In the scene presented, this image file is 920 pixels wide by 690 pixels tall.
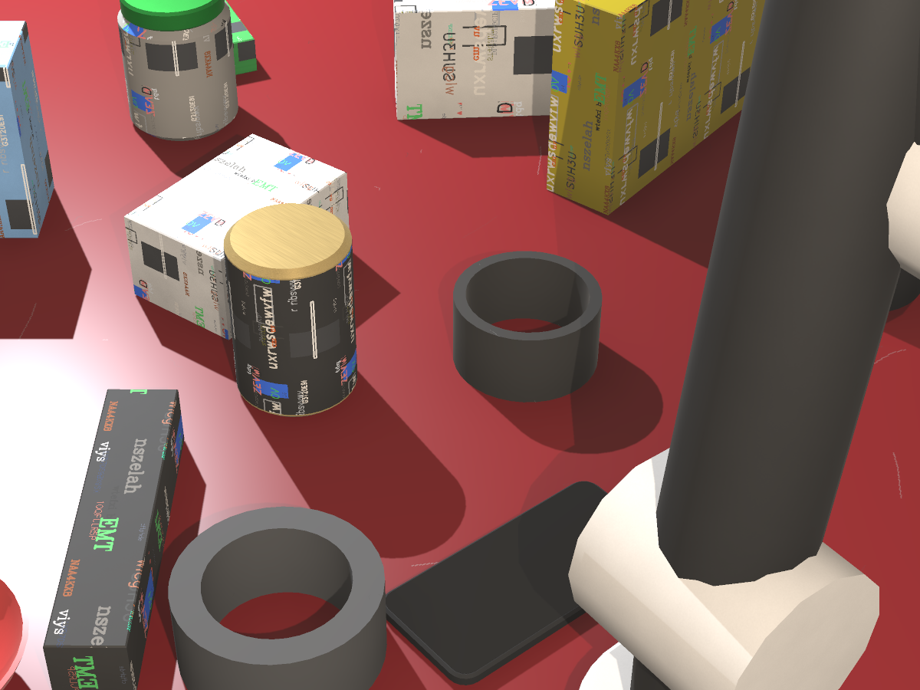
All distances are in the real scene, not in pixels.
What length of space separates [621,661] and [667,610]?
0.122m

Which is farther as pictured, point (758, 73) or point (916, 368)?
point (916, 368)

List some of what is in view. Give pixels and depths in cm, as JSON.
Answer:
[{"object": "box", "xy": [472, 58], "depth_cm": 126.5}]

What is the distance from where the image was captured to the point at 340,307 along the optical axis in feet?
3.243

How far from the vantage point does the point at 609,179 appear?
1.177 m

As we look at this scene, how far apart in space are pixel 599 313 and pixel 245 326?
215 mm

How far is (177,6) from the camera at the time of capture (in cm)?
120.9

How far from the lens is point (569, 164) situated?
3.916 feet

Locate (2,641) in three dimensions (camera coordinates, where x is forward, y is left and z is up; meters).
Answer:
(0.866, 0.232, -0.150)

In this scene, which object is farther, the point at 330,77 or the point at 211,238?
the point at 330,77

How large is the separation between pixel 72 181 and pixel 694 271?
0.448 m

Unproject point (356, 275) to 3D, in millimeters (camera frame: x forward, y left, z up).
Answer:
(1138, 69, 46)

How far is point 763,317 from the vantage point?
2.089 feet

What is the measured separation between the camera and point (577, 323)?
40.19 inches

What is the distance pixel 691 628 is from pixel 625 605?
0.038 meters

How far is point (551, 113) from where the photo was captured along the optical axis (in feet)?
3.871

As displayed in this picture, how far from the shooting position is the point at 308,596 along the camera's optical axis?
2.993 feet

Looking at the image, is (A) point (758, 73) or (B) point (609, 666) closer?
(A) point (758, 73)
